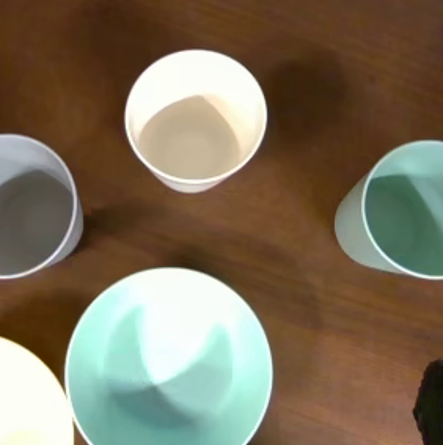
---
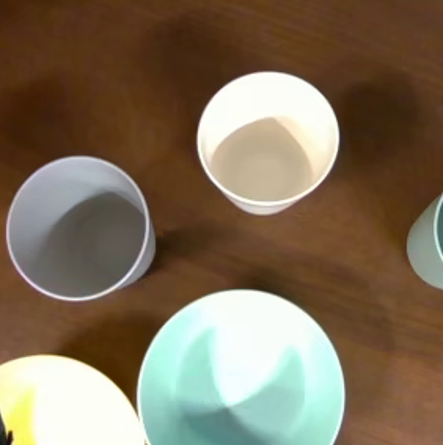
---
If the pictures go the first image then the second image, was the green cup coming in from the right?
No
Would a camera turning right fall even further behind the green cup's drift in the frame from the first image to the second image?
No
